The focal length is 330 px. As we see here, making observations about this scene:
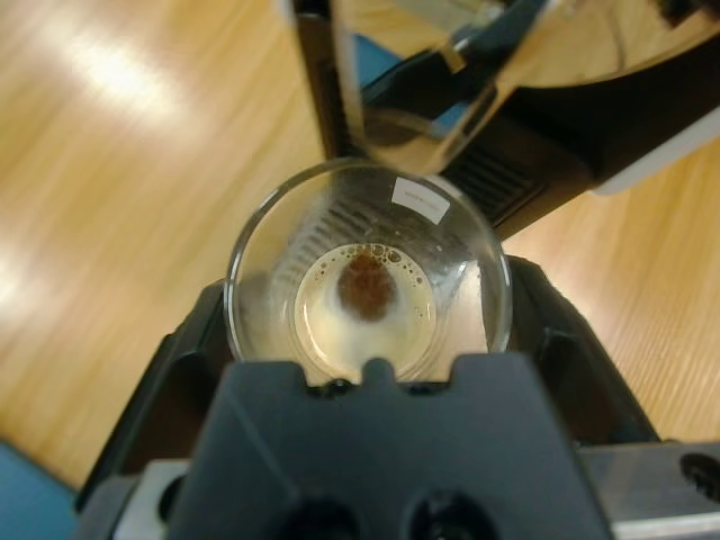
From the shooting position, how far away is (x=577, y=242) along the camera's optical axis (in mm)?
209

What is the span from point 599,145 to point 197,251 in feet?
0.625

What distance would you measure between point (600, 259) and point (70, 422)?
31.8 centimetres

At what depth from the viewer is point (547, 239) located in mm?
208

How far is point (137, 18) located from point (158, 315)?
19.8cm

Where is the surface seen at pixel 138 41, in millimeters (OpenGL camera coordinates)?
(-147, 161, -210)

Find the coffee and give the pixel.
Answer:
(366, 295)

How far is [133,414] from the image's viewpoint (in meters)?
0.070

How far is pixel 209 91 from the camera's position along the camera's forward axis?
0.681 ft

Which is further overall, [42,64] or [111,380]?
[42,64]

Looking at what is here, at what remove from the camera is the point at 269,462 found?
4.6cm

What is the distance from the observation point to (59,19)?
0.684 feet

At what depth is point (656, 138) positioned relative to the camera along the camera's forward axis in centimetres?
6.7

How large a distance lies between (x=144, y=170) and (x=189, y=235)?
0.162ft

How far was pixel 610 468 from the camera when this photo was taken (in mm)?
48

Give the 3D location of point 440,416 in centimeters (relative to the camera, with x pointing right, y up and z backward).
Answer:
(1.1, -1.9, -5.0)

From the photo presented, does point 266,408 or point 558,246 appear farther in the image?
point 558,246

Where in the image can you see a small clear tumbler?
(261, 241)
